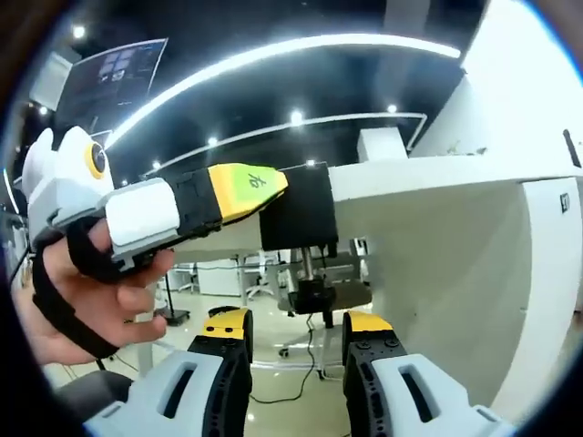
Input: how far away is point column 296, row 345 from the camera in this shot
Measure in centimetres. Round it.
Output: About 101 cm
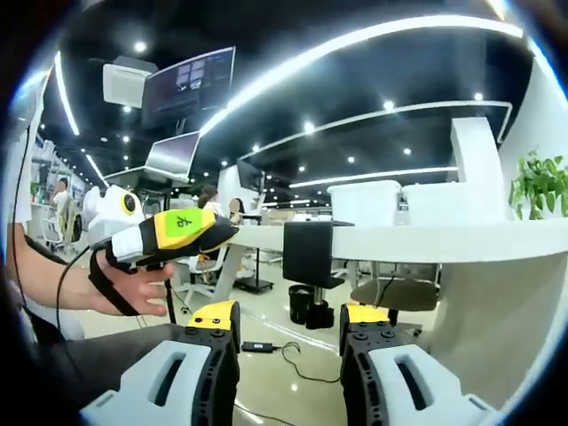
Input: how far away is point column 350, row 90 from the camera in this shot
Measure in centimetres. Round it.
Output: About 242 cm
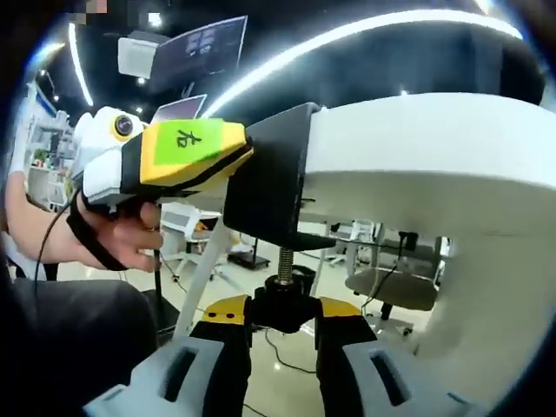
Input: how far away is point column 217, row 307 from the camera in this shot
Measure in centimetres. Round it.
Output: About 8 cm
